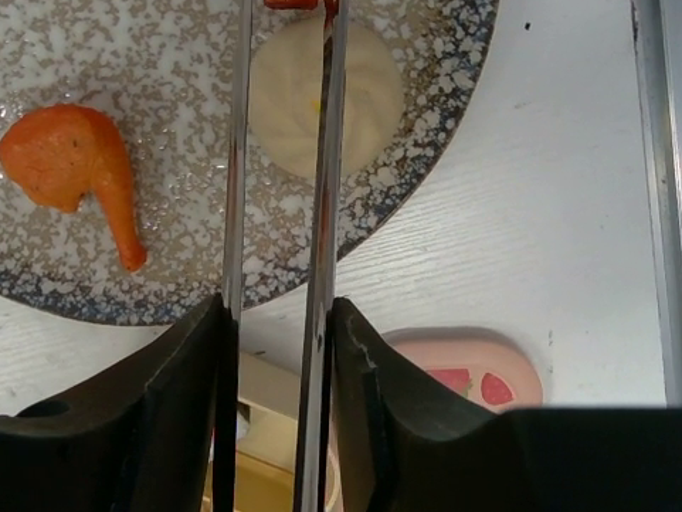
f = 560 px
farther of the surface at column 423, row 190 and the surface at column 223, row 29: the surface at column 423, row 190
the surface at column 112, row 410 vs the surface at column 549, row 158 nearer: the surface at column 112, row 410
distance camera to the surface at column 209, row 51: 0.212 meters
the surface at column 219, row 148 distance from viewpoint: 0.225 meters
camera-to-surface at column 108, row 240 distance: 0.234 meters
